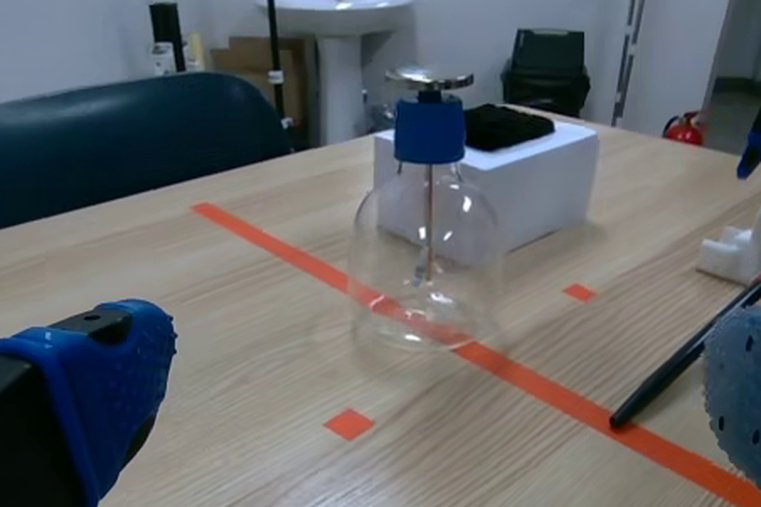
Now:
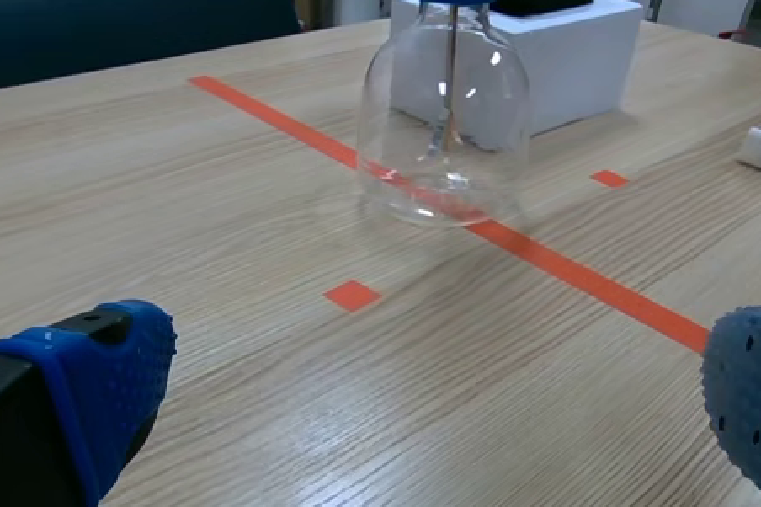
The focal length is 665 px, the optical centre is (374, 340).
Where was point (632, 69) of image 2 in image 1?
[597, 178]
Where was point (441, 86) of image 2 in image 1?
[421, 231]
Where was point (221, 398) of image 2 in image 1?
out of view
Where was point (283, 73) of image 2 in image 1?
[277, 196]
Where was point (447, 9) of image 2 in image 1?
[422, 167]
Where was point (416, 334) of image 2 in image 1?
[408, 460]
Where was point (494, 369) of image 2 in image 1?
[479, 493]
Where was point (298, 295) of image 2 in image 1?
[300, 426]
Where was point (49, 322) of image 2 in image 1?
hidden
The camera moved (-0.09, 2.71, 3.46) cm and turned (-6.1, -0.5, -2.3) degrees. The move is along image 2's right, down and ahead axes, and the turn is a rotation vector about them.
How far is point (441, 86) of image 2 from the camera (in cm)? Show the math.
Match in image 1: (421, 231)
Lens distortion: small
With the camera's turn undone = (421, 231) rotated by (6.1, 0.5, 2.3) degrees = (434, 159)
Disparity in y = 159 − 86 = 73 px
Pixels from centre = 159 − 340 = -181 px
Depth = (focal length × move down − pixels from centre × move ahead) ÷ disparity = (665 × 2.71 − (-181) × 3.46) ÷ 73 = (1802.15 − (-626.26)) ÷ 73 = 2428.41 ÷ 73 = 33.3 cm
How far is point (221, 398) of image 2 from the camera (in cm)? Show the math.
Match in image 1: out of view, so can't triangulate
Depth by eye ≈ 25.3 cm
